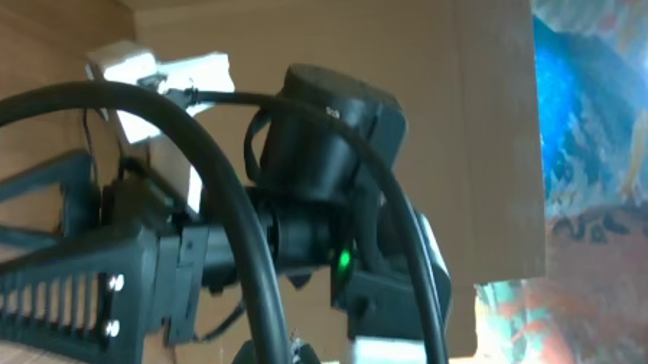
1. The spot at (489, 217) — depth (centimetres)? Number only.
93.8
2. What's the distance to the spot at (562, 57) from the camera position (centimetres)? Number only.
236.9
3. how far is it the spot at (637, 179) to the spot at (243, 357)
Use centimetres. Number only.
280.2
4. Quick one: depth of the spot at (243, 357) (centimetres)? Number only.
8.1
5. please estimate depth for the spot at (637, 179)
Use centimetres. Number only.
242.3
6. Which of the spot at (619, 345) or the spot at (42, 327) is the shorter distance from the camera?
spot at (42, 327)
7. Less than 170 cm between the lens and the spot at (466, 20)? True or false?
True
